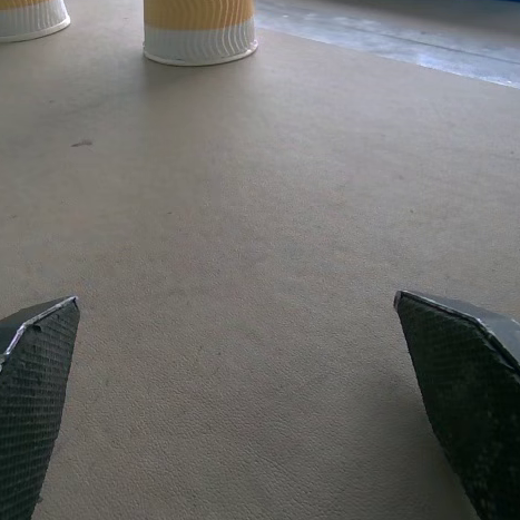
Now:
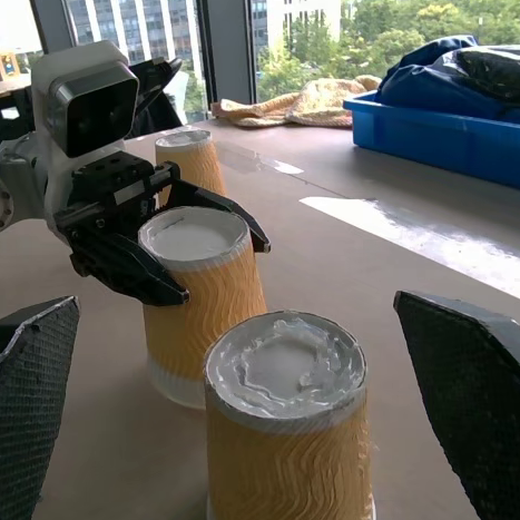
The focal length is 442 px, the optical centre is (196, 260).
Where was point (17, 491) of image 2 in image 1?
on the gripper
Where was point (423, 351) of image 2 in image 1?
on the gripper
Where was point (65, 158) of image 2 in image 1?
out of view
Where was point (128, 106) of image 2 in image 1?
out of view
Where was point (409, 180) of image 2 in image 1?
out of view
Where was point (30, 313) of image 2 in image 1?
on the gripper
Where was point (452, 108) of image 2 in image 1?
out of view
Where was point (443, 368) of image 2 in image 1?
on the gripper
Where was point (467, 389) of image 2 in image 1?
on the gripper
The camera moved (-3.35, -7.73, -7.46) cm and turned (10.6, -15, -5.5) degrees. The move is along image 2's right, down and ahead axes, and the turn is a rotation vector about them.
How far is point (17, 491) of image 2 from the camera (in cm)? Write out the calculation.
Match in image 1: it moves with the camera, so can't triangulate
Estimated depth ~ 6.8 cm
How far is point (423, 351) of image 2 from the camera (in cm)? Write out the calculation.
Match in image 1: it moves with the camera, so can't triangulate
Estimated depth ~ 8.9 cm
